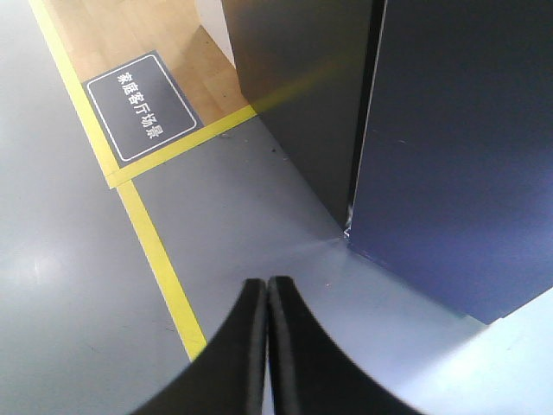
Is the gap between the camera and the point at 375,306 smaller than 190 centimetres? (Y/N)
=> Y
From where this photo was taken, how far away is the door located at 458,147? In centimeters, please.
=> 59.9 centimetres
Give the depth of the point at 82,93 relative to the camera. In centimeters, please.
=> 152.9 centimetres
